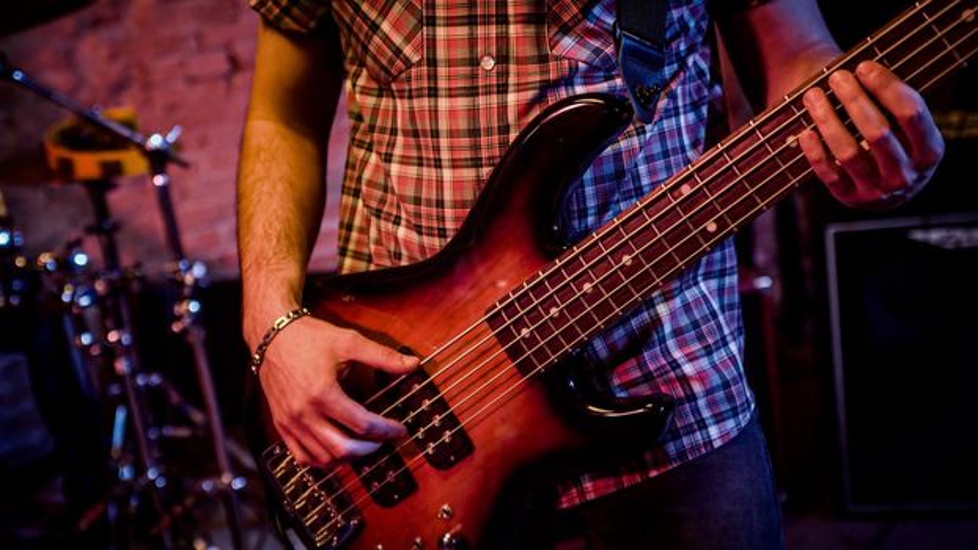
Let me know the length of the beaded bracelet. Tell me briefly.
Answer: Around 6.3 cm long.
